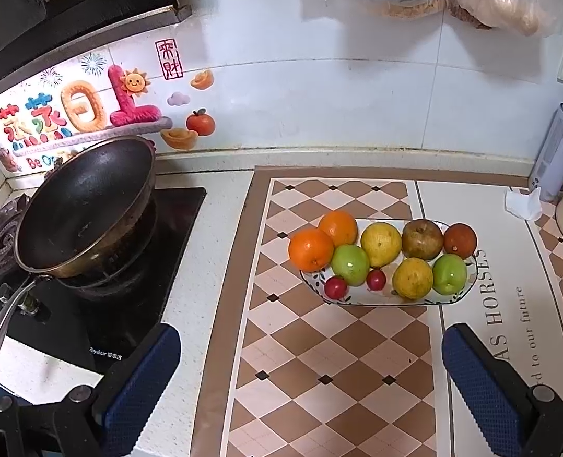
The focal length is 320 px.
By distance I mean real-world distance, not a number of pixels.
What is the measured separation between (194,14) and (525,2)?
19.86 inches

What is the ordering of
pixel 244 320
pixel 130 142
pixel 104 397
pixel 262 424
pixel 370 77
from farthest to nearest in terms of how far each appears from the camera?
pixel 130 142 > pixel 370 77 > pixel 244 320 > pixel 262 424 > pixel 104 397

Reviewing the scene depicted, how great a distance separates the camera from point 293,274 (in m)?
0.49

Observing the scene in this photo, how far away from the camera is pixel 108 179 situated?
56.4 cm

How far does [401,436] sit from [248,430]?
19.3 centimetres

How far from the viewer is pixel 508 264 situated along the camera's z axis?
1.457 feet

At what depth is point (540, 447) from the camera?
0.04 meters

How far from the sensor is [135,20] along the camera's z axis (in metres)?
0.36

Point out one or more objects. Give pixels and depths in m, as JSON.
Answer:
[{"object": "black wok", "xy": [85, 206], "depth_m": 0.557}, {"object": "white patterned plate", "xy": [461, 292], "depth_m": 0.403}, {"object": "dark red-orange fruit", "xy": [460, 240], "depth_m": 0.415}, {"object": "brown fruit", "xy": [422, 239], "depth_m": 0.430}]

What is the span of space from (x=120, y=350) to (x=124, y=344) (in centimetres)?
1.3

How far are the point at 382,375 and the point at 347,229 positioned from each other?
21.5cm

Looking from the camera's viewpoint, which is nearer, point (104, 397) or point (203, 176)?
point (104, 397)

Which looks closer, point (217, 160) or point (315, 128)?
point (315, 128)

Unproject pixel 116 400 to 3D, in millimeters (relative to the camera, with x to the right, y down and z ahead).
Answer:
(-44, 44, 67)

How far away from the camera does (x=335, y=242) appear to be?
18.15 inches

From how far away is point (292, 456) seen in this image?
31.8 cm

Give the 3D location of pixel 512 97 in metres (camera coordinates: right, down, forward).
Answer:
(0.432, -0.255, 0.454)

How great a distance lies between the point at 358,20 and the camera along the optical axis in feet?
1.37
